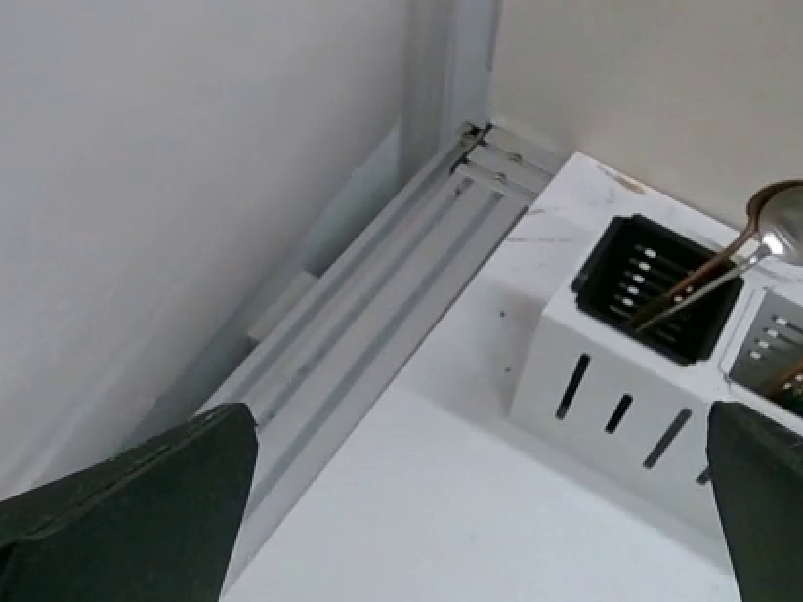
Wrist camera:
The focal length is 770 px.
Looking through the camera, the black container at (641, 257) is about 19 in away.
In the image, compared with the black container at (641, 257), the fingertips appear lower.
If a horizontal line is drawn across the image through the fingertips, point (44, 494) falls below it.
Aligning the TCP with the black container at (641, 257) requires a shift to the right.
